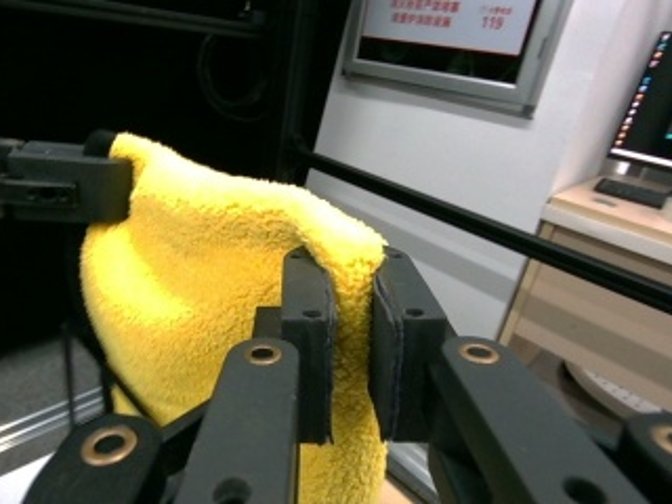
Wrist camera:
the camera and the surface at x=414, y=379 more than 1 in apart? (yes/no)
yes
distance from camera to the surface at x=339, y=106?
About 156 cm.
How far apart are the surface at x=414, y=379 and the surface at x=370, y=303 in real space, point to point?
They're about 2 cm apart.
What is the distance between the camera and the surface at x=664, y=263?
About 107 cm from the camera.
